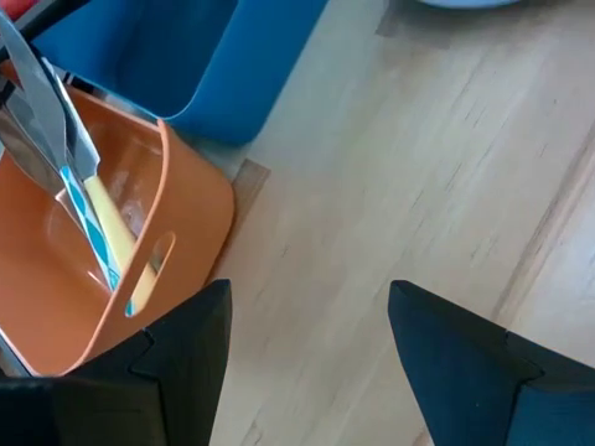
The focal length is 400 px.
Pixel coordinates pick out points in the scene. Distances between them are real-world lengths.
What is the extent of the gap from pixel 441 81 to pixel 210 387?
19.2cm

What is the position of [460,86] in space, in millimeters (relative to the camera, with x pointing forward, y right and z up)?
(208, 82, 69)

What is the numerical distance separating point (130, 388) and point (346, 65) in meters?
0.226

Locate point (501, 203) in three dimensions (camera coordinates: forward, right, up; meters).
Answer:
(0.190, 0.094, 0.009)

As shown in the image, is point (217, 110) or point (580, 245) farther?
point (217, 110)

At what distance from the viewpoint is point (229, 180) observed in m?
0.260

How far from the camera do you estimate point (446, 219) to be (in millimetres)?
199

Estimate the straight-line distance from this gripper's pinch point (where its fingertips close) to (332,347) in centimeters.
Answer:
11.3

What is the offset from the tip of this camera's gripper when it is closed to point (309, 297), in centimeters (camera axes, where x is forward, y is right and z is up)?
(11.3, 0.2, -2.1)

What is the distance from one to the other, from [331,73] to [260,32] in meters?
0.050

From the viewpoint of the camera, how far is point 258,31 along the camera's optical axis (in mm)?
212

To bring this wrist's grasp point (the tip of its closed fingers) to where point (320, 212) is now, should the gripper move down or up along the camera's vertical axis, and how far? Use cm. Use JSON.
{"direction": "up", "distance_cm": 2.6}

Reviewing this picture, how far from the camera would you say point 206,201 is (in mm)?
217

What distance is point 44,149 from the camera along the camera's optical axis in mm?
251

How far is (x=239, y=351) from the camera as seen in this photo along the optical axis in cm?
23.6

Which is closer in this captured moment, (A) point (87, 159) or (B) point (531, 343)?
(B) point (531, 343)

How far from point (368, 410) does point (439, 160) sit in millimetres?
130

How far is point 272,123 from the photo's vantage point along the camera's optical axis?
0.833 feet

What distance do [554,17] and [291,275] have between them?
0.180 meters

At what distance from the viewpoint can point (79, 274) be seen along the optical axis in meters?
0.298

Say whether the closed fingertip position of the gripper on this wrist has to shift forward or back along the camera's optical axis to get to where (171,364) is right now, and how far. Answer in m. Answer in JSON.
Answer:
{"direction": "back", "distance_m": 0.047}

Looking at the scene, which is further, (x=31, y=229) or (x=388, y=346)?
(x=31, y=229)

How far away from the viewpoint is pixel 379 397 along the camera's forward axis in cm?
19.8

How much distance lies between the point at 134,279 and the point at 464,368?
15.8 centimetres

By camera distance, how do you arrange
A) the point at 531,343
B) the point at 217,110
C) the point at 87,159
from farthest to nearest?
the point at 87,159 → the point at 217,110 → the point at 531,343

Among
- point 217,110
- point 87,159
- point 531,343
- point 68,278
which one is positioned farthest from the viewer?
point 68,278

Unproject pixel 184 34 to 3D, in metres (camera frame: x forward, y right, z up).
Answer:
(0.304, -0.088, 0.145)
